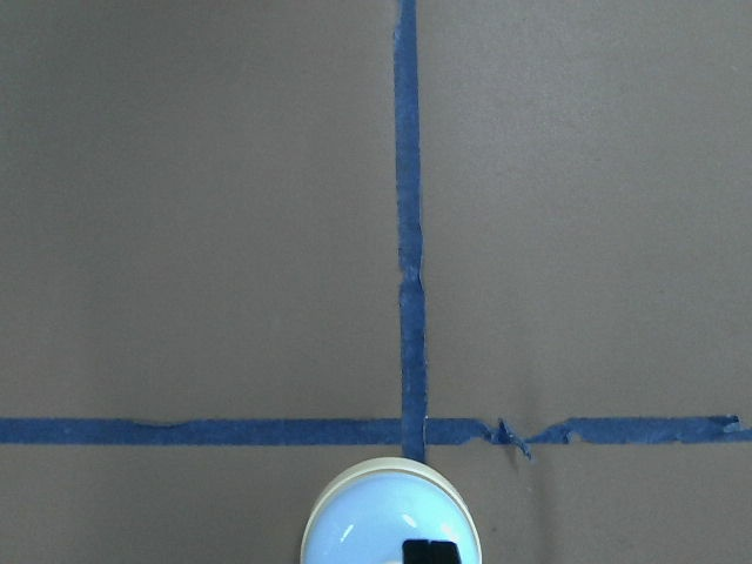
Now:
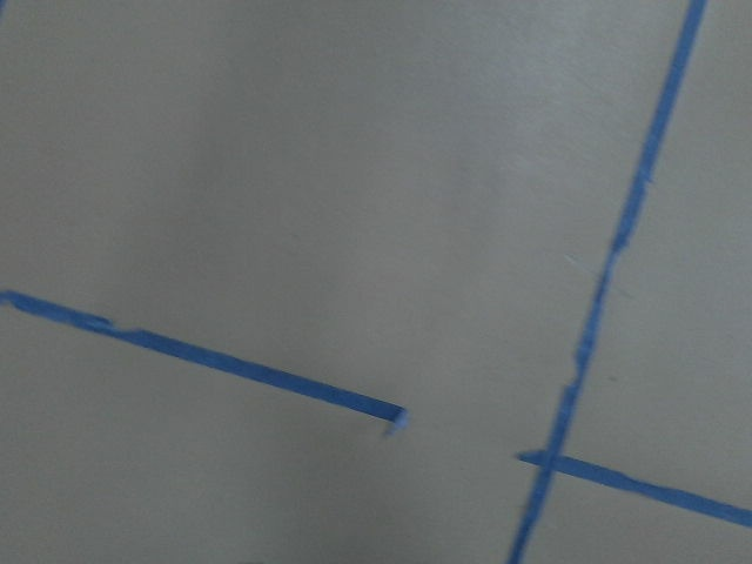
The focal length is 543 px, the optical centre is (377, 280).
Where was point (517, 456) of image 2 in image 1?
out of view
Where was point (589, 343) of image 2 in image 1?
out of view
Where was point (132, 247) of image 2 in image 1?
[719, 302]
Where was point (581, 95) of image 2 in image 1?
out of view
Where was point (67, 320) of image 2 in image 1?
[670, 437]
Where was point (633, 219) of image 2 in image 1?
out of view
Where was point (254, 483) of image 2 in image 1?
out of view
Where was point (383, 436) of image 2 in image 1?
out of view
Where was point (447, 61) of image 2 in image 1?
out of view
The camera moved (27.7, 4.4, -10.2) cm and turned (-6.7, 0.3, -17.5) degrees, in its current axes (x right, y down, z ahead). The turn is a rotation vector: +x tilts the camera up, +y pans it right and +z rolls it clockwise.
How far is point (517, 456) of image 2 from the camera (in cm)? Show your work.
Same point in image 1: out of view, so can't triangulate
Depth by eye ≈ 32.7 cm
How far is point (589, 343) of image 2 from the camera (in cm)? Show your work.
Same point in image 1: out of view, so can't triangulate
Depth by eye ≈ 32.8 cm
